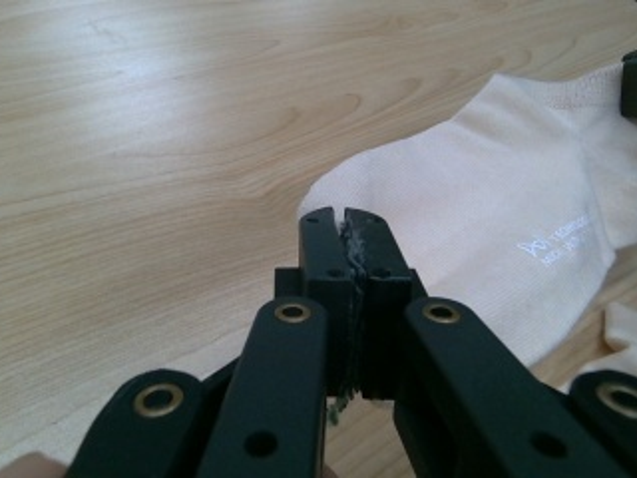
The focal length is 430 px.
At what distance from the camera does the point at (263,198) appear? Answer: Its depth is about 19.3cm.
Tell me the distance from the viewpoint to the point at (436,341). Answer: The depth is 6.7cm.
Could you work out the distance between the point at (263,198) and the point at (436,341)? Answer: roughly 13.7cm
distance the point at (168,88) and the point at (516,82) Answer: It comes to 16.5cm.
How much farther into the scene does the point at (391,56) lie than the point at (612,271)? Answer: Something like 7.1cm.
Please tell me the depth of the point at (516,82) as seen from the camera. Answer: Around 17.8cm.
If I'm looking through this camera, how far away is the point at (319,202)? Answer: 11.5cm, roughly.
